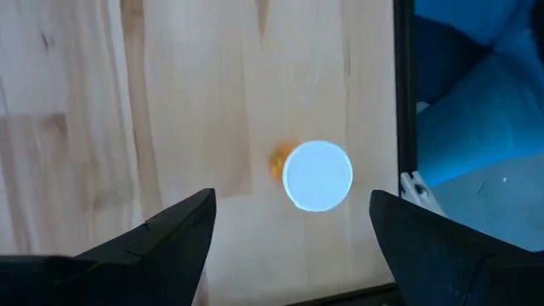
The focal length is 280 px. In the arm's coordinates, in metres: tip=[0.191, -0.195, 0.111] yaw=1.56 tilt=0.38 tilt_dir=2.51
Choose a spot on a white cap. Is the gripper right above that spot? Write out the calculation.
White cap: pixel (316, 175)
Spot straight below the gripper: (250, 170)
Offset right in the picture ≈ 0.038 m
Offset up in the picture ≈ 0.001 m
Picture right, in the arm's axes = (cos(yaw), sin(yaw)) = (cos(1.56), sin(1.56)) = (0.011, 1.000)
Picture up, in the arm's axes = (-sin(yaw), cos(yaw)) = (-1.000, 0.011)
Move = offset right × picture right + offset up × picture up = 0.038 × (0.011, 1.000) + 0.001 × (-1.000, 0.011) = (-0.001, 0.038) m
Target = tip + move = (0.191, -0.195) + (-0.001, 0.038) = (0.190, -0.157) m
Length of the move = √((-0.001)² + 0.038²) = 0.038 m
Lined up (within 0.02 m)? 0.038 ≥ 0.02, so no
